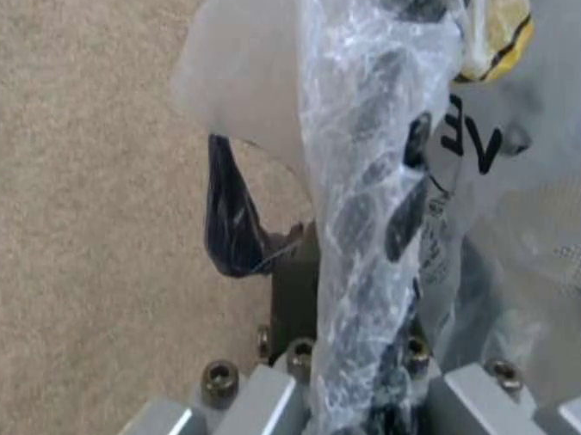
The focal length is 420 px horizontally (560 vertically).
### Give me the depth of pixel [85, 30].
Roughly 35cm

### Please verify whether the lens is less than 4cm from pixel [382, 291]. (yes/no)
No

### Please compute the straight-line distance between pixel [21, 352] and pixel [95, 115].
Roughly 14cm

